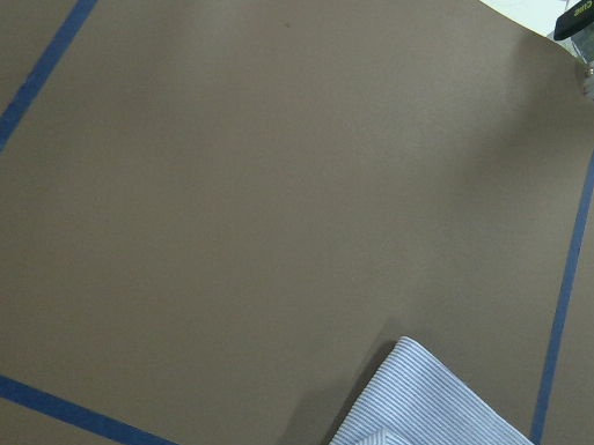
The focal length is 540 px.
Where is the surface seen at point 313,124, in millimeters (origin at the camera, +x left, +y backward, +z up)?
(-11, -375, 69)

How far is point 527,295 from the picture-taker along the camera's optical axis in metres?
0.405

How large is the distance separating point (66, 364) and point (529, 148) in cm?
36.8

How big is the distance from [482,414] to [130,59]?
13.00 inches

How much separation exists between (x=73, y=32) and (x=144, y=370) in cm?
21.1

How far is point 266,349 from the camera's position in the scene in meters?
0.335

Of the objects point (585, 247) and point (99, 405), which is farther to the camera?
point (585, 247)

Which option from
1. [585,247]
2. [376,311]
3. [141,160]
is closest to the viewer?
[141,160]

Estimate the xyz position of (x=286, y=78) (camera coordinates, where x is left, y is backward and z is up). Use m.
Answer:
(0.007, -0.375, 0.102)

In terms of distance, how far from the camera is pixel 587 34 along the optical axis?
1.483 feet

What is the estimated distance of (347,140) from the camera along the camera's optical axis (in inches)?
15.02

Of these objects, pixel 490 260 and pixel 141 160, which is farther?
pixel 490 260

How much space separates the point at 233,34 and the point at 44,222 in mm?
175

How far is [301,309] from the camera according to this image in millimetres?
347

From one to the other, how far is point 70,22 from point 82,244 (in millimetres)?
141

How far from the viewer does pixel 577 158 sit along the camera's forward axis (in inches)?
17.57

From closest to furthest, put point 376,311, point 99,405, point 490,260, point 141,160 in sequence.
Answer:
point 99,405, point 141,160, point 376,311, point 490,260

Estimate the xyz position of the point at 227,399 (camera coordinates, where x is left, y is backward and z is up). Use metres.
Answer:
(0.041, -0.322, -0.105)

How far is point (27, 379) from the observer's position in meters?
0.290

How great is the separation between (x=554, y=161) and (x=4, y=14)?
1.349ft

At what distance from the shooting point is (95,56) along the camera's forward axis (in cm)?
33.5

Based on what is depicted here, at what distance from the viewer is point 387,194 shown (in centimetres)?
38.3

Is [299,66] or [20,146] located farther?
[299,66]
